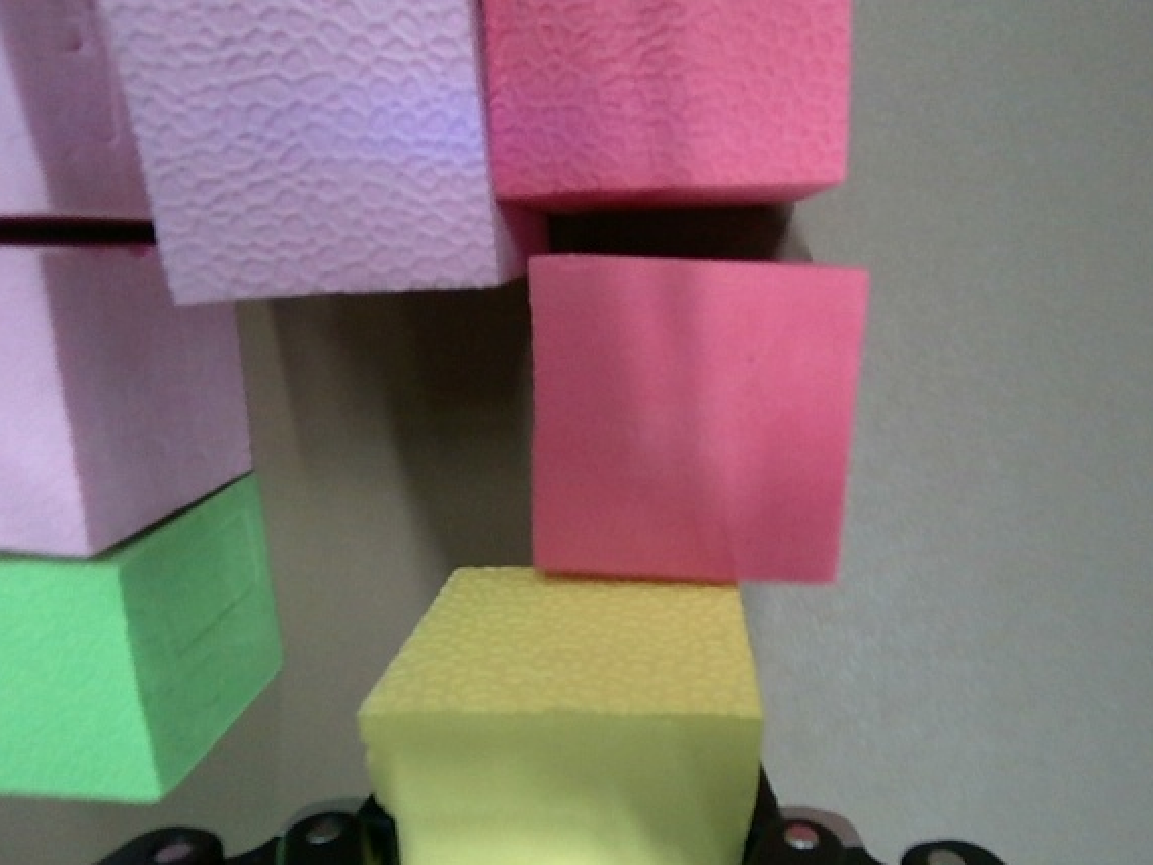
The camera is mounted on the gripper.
<question>Compared with the right side of the image, does the left side show more or less of the green block @ x=124, y=657?</question>
<answer>More.</answer>
<question>If a pointer landed on the green block @ x=124, y=657 when it was meant for the pink block @ x=696, y=381, which direction would correct it, right or left?</question>
<answer>Right.</answer>
